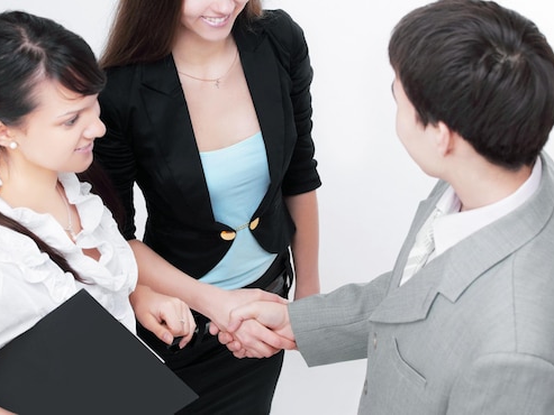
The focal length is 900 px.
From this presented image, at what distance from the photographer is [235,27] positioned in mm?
2028

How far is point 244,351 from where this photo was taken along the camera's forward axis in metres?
2.07

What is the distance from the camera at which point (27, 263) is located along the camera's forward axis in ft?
4.83

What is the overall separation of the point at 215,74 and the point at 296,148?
0.99 ft

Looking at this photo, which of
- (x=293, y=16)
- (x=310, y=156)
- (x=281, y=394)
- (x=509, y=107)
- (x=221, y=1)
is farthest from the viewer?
(x=293, y=16)

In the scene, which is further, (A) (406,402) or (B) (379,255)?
(B) (379,255)

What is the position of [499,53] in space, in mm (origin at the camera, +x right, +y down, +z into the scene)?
(300, -208, 1216)

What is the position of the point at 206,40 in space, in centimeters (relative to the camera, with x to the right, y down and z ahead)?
(-15, -36, 195)

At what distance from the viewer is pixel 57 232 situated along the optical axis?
61.3 inches

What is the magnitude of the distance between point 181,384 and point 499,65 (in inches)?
29.9

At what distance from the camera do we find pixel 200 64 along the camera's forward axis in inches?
77.9

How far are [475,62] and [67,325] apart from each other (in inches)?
30.0

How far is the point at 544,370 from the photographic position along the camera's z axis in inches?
45.8

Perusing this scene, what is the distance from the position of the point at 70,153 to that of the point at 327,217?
213 centimetres

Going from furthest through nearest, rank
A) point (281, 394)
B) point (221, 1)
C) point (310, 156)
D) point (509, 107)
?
point (281, 394), point (310, 156), point (221, 1), point (509, 107)

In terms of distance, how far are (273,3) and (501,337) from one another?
290cm

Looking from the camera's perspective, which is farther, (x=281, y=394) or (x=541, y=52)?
(x=281, y=394)

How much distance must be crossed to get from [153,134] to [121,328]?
521 mm

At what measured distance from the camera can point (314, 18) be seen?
3915mm

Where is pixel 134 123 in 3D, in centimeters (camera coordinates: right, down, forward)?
(-30, -18, 187)

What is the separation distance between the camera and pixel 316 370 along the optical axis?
3.21 meters

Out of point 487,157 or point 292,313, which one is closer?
point 487,157

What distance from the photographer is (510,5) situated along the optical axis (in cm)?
387
